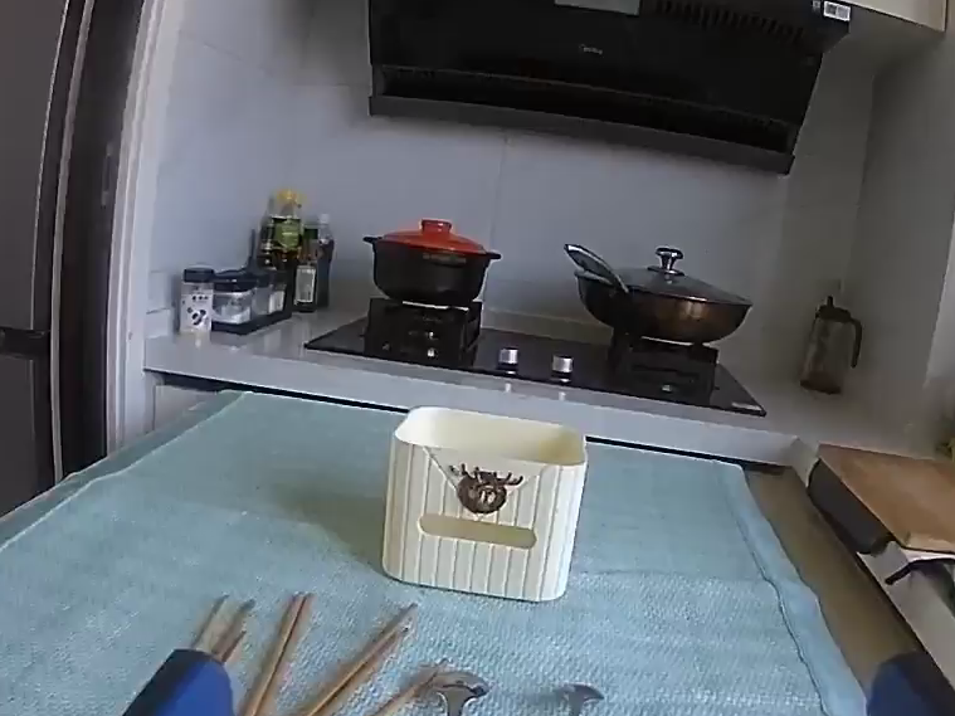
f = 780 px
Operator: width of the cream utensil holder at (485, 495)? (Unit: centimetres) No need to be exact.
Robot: 16 cm
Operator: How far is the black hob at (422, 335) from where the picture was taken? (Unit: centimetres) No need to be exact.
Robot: 135 cm
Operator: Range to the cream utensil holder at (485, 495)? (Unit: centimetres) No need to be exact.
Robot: 63 cm
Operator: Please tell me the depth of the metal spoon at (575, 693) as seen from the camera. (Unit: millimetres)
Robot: 514 mm
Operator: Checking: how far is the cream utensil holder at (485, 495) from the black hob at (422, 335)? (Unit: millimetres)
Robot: 779 mm
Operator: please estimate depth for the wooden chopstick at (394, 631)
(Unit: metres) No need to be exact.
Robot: 0.56 m
